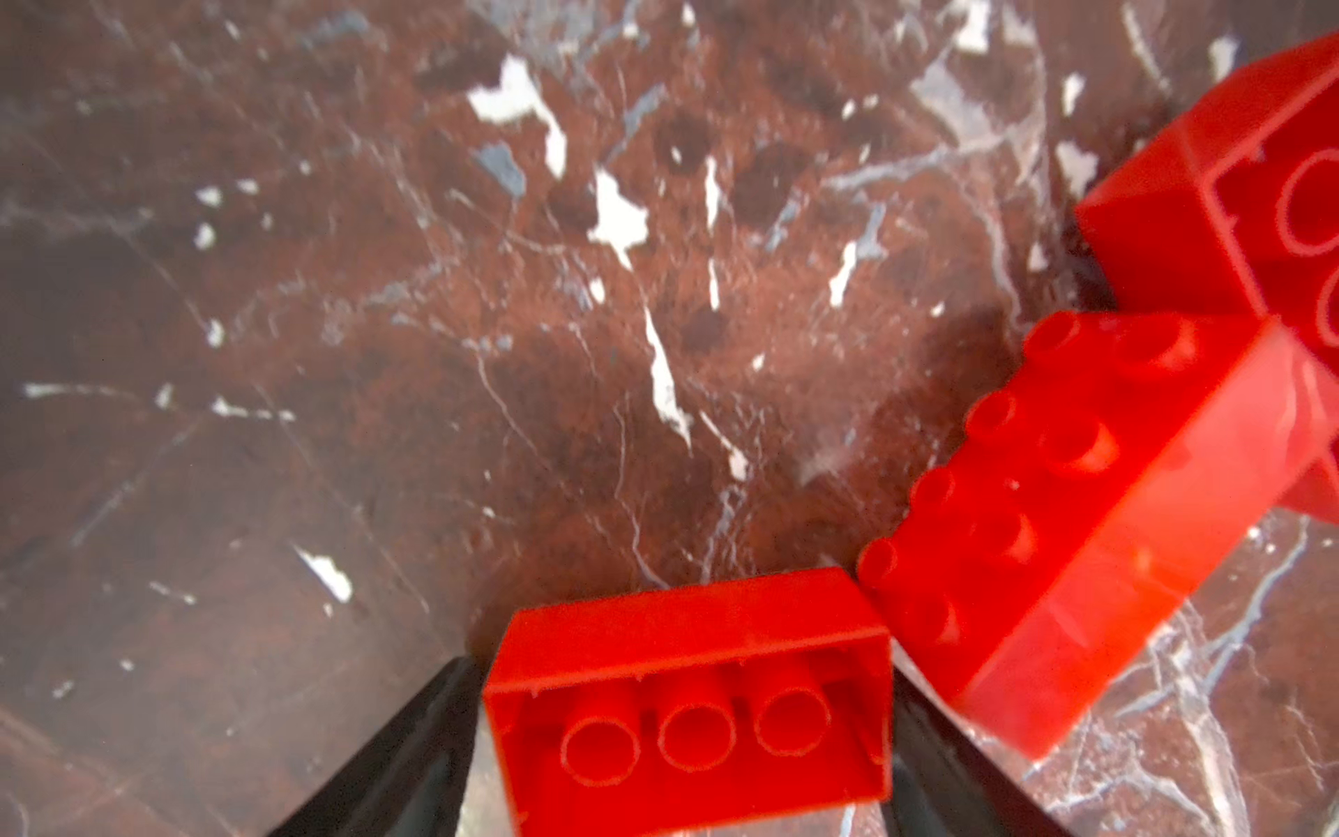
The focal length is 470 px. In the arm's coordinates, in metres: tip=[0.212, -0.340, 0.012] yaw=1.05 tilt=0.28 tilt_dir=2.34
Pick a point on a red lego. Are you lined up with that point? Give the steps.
Red lego: pixel (685, 707)
Where the gripper would land: (663, 688)
Offset right in the picture ~ 0.003 m
Offset up in the picture ~ 0.010 m (measured in the arm's xy plane; from this camera angle, the point appears below the landing spot)
Picture right, in the arm's axes = (cos(yaw), sin(yaw)) = (cos(1.05), sin(1.05)) = (0.498, 0.867)
Picture up, in the arm's axes = (-sin(yaw), cos(yaw)) = (-0.867, 0.498)
Move = offset right * picture right + offset up * picture up = 0.003 * (0.498, 0.867) + 0.010 * (-0.867, 0.498) = (-0.007, 0.008) m
New position = tip + move = (0.212, -0.340) + (-0.007, 0.008) = (0.205, -0.332) m
Length of the move = sqrt((-0.007)**2 + 0.008**2) = 0.011 m
Lined up (within 0.02 m)? 0.011 < 0.02, so yes
